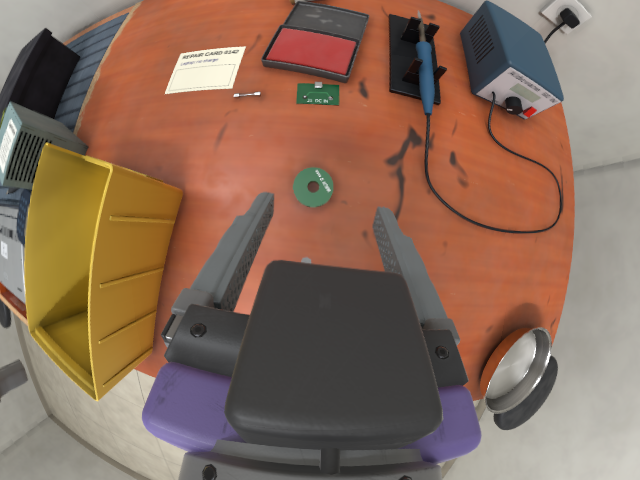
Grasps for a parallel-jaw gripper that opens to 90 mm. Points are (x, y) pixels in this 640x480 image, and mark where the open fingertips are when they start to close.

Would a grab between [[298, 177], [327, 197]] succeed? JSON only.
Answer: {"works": false, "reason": "too_narrow"}

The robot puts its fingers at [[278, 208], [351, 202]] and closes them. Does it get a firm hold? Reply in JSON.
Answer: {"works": false, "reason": "slips"}

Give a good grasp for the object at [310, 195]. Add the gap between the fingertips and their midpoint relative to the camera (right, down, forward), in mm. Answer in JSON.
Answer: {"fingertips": [[283, 187], [342, 187]], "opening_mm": 62, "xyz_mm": [-8, -56, 252]}

